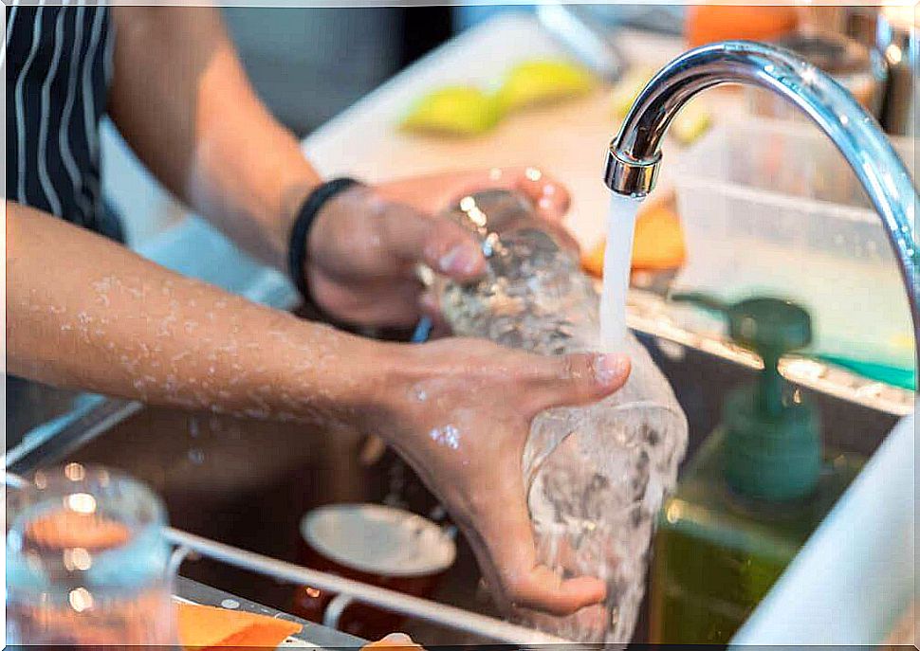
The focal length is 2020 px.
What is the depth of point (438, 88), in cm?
138.8
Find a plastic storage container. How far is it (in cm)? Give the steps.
Position in the image: (795, 237)
Edges: (700, 140), (912, 368)
Apparent span = √((912 − 700)² + (368 − 140)²) = 311 px
Real span ≈ 17.9 cm
Distance = focal length × real span ÷ apparent span = 2020 × 17.9 ÷ 311 = 116.3 cm
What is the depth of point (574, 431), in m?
0.90
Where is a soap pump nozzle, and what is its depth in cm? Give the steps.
Position in the image: (768, 404)
Edges: (755, 298), (780, 498)
Apparent span = √((780 − 755)² + (498 − 298)²) = 202 px
Real span ≈ 10.6 cm
Distance = focal length × real span ÷ apparent span = 2020 × 10.6 ÷ 202 = 106.0 cm
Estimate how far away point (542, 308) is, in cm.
97.3
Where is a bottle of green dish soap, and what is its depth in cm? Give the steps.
Position in the image: (744, 491)
Edges: (698, 641), (798, 306)
Apparent span = √((798 − 698)² + (641 − 306)²) = 350 px
Real span ≈ 18.0 cm
Distance = focal length × real span ÷ apparent span = 2020 × 18.0 ÷ 350 = 103.9 cm
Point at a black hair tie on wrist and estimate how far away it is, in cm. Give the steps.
Position in the image: (304, 230)
Edges: (294, 283), (327, 181)
Apparent span = √((327 − 294)² + (283 − 181)²) = 107 px
Real span ≈ 5.9 cm
Distance = focal length × real span ÷ apparent span = 2020 × 5.9 ÷ 107 = 111.4 cm
